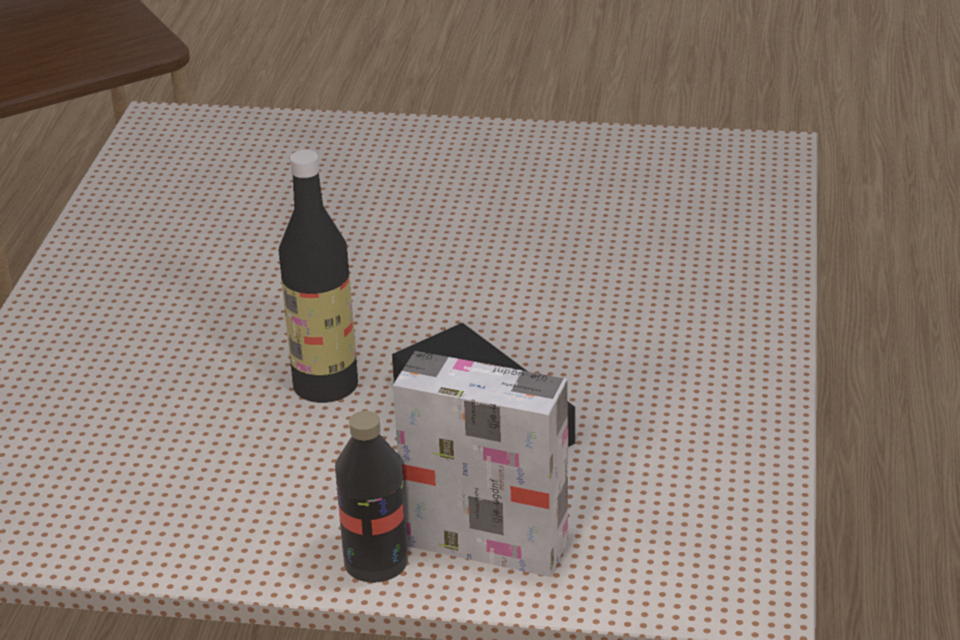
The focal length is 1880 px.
I need the actual distance from the bottle at pixel column 316, row 292 to the spot at pixel column 352, row 256, not the on-screen one.
Answer:
0.34 metres.
What is the depth value of the bottle at pixel column 316, row 292?
Answer:
2.06 metres.
Camera distance of the spot at pixel column 839, row 196?
Answer:
3.74 metres.
Between the box at pixel column 483, row 461 and the spot at pixel column 325, row 414, what's closest to the camera?
Answer:
The box at pixel column 483, row 461.
Could you tell me how far apart the spot at pixel column 839, row 196 and the box at pixel column 483, row 461 really are?
Answer:
2.07 metres.
